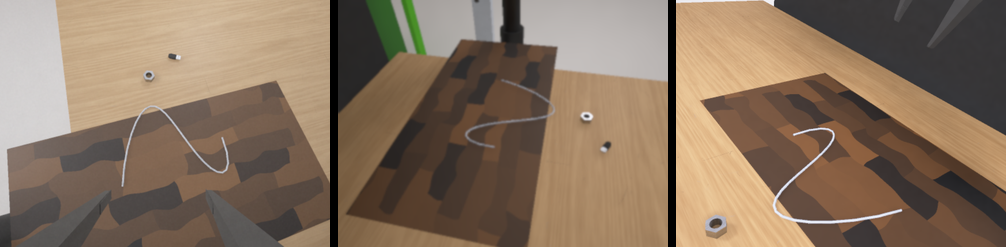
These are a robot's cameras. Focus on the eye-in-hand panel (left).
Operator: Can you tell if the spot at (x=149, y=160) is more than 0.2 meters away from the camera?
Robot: yes
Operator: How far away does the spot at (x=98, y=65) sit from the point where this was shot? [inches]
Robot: ~18 inches
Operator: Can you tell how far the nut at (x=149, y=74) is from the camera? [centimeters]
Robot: ~45 centimeters
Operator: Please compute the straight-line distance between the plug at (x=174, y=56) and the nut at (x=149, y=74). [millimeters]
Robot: ~87 millimeters
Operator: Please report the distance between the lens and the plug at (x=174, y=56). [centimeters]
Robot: ~47 centimeters
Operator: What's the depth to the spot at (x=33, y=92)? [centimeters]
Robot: ~137 centimeters
